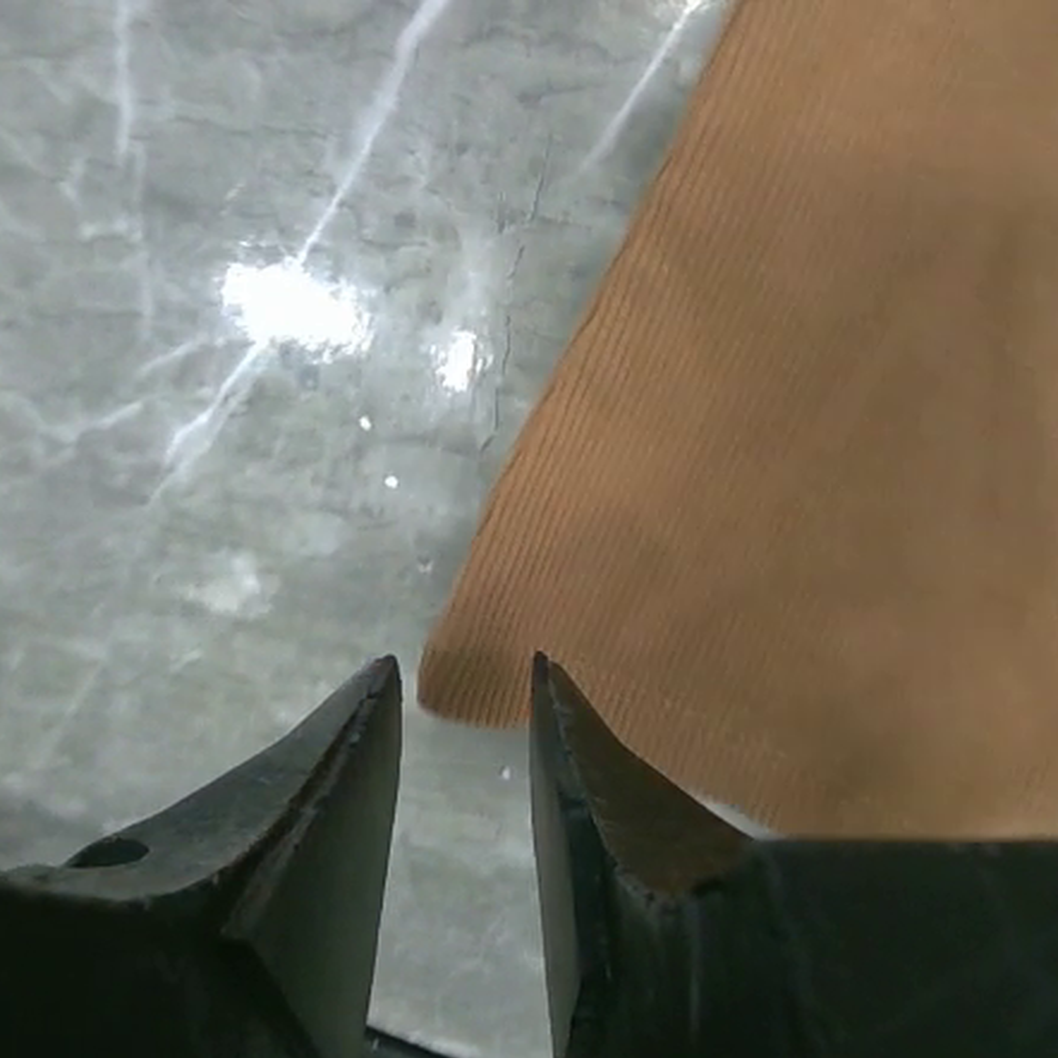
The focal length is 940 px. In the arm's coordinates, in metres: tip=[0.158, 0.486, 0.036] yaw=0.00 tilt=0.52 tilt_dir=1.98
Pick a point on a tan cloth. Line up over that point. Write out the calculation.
Tan cloth: pixel (867, 508)
Where the gripper would land: (488, 639)
Gap right in the picture ≈ 0.060 m
Gap up in the picture ≈ 0.027 m
Picture right, in the arm's axes = (cos(yaw), sin(yaw)) = (cos(0.00), sin(0.00)) = (1.000, 0.000)
Picture up, in the arm's axes = (-sin(yaw), cos(yaw)) = (0.000, 1.000)
Move = gap right × picture right + gap up × picture up = 0.060 × (1.000, 0.000) + 0.027 × (0.000, 1.000) = (0.060, 0.027) m
Target = tip + move = (0.158, 0.486) + (0.060, 0.027) = (0.218, 0.513) m
Length of the move = √(0.060² + 0.027²) = 0.066 m
Lined up already (within 0.02 m)? 0.066 ≥ 0.02, so no
